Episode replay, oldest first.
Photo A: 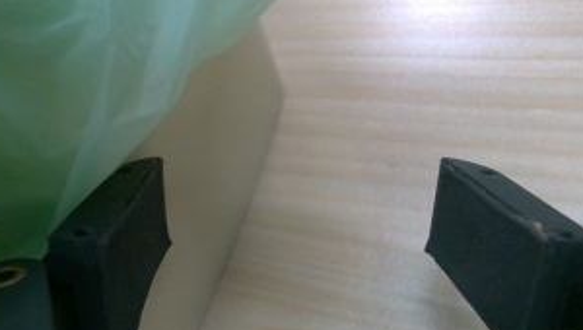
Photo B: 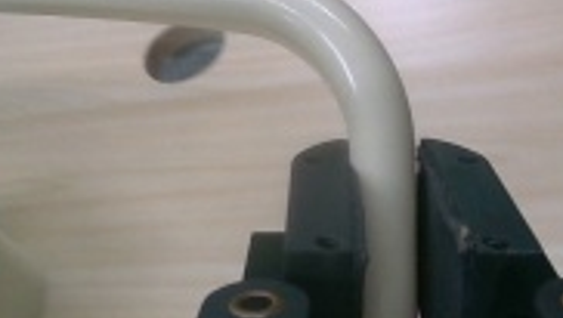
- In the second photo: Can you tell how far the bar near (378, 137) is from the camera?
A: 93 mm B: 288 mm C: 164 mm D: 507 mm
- A
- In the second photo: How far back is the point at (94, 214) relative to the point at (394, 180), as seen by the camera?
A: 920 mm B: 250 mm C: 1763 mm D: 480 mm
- B
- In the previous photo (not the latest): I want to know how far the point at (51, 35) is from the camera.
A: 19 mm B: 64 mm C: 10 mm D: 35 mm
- B
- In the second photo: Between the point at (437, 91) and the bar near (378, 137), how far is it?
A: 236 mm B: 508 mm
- A
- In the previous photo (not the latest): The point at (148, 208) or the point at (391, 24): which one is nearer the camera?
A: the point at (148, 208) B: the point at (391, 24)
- A
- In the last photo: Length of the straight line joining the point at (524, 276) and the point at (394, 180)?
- 24 mm
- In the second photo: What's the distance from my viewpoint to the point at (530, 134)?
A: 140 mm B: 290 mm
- B
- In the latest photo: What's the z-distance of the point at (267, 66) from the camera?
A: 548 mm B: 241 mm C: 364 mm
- C
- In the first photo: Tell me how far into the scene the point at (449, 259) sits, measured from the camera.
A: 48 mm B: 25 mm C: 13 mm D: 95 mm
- D
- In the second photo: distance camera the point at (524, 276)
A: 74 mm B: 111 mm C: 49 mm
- A
